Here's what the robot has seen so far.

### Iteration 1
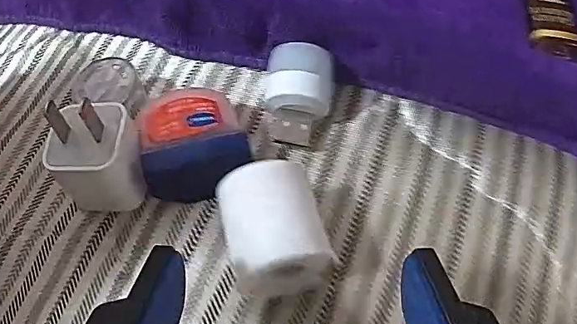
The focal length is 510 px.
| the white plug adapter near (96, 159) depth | 14.9 centimeters. |

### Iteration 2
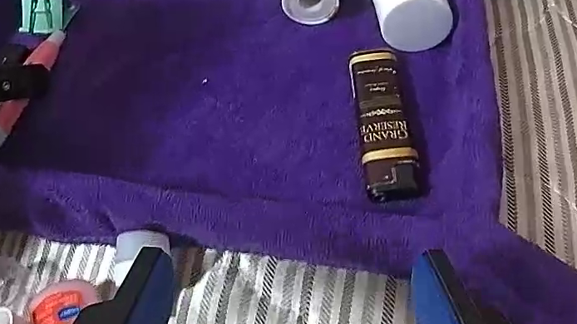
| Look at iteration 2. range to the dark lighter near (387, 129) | 21.5 centimeters. |
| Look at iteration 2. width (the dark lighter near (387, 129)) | 2.3 centimeters. |
